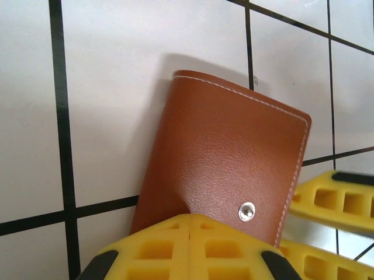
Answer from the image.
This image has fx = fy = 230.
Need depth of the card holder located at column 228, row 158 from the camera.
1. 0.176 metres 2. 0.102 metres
2. 0.102 metres
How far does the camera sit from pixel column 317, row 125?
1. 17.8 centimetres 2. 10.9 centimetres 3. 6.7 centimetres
1. 17.8 centimetres
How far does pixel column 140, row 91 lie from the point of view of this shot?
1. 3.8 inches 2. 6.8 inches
1. 3.8 inches
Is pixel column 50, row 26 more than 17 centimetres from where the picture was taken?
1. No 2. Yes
1. No
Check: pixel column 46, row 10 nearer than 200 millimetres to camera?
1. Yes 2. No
1. Yes
